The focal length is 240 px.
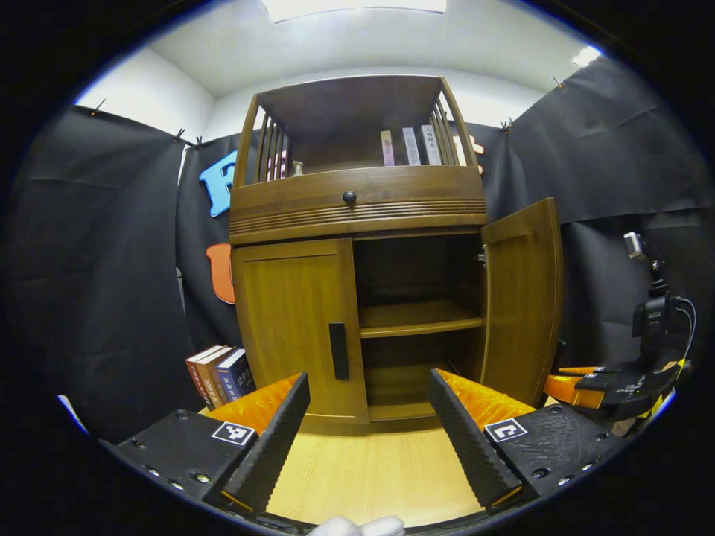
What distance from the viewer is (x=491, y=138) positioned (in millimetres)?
943

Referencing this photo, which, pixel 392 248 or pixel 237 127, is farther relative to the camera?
pixel 237 127

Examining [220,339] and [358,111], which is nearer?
[358,111]

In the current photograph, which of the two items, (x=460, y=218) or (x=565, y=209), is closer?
(x=460, y=218)

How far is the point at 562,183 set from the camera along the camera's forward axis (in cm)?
64.6

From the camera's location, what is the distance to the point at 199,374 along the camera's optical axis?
0.474 meters

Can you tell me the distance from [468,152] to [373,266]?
19.57 inches

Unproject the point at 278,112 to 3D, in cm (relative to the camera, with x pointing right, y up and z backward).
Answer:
(-27.4, 58.3, -60.0)

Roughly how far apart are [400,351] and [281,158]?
0.893 meters

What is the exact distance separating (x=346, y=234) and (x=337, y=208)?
0.062 metres

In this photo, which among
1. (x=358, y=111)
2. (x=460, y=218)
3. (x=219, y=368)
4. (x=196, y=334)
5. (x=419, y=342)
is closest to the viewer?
(x=460, y=218)

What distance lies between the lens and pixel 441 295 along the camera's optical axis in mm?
754

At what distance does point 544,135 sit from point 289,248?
1150 mm

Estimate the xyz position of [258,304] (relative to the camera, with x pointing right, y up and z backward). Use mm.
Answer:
(-209, -87, -464)

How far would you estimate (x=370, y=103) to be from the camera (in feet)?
1.929

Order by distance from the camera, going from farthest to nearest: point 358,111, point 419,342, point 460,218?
point 419,342 > point 358,111 > point 460,218

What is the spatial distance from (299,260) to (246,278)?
0.129 meters

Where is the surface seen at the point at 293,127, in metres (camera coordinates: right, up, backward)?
(-0.242, 0.582, -0.710)

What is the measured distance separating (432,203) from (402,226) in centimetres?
7.9

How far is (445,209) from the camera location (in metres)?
0.420

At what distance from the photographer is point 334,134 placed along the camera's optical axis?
0.781m

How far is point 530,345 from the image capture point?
25.6 centimetres

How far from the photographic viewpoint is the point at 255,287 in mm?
462
